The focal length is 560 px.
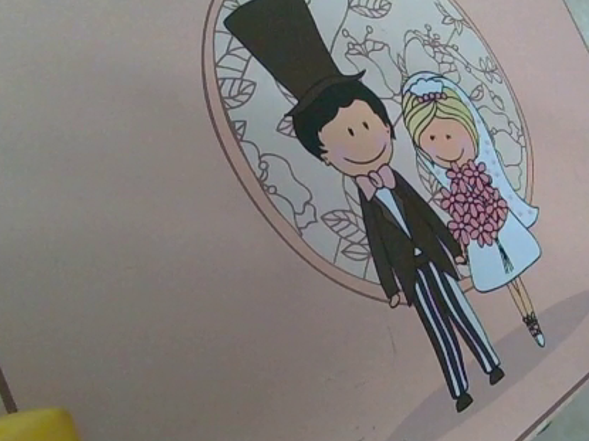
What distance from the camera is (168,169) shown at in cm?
12.6

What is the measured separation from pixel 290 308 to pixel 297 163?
37 millimetres

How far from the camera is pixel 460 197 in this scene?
16.5 centimetres

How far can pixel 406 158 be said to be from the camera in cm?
16.0

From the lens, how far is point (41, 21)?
0.406 ft

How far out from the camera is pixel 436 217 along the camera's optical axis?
15.9cm

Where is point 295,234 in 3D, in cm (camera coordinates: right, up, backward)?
(0.1, -0.3, -13.6)

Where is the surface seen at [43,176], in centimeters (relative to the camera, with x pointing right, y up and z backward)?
(-4.8, 0.8, -11.3)

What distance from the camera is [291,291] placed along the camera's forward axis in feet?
0.430

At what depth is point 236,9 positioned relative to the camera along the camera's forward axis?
0.149 m

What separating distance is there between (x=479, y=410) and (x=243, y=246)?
7.7cm

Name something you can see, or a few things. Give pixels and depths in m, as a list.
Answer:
- pink tin (115, 176): 0.120 m

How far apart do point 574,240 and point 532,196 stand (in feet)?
0.075

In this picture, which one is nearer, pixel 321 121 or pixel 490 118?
pixel 321 121

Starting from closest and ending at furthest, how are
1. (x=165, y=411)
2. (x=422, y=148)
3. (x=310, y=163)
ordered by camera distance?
(x=165, y=411) → (x=310, y=163) → (x=422, y=148)

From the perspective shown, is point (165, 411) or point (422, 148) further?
point (422, 148)

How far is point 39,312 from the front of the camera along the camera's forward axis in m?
0.104
